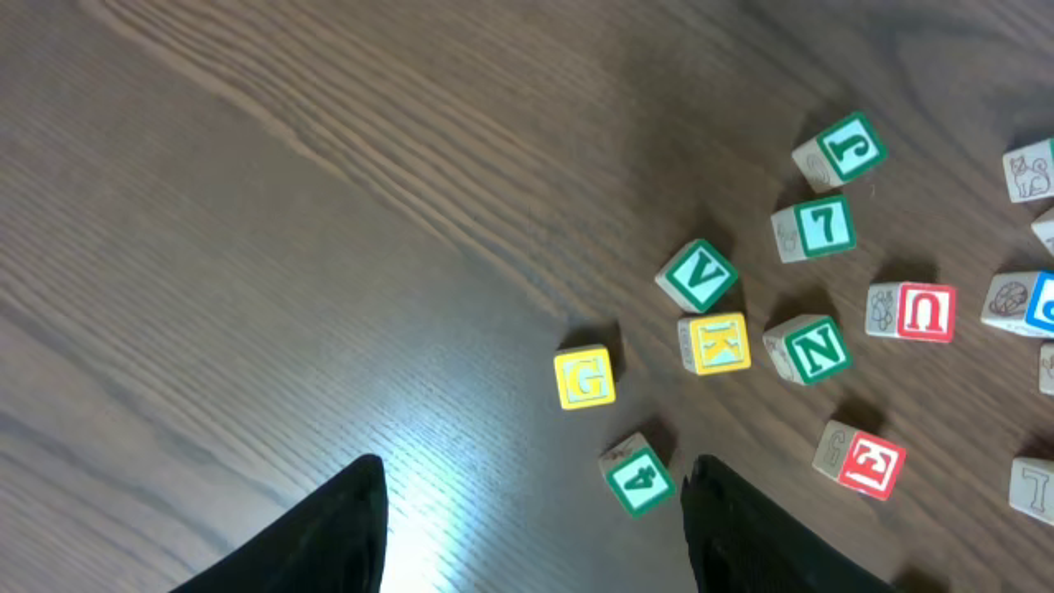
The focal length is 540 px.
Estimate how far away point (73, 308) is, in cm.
33.7
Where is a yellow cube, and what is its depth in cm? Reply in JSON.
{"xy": [583, 363], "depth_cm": 29.3}
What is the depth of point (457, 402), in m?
0.33
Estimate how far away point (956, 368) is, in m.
0.31
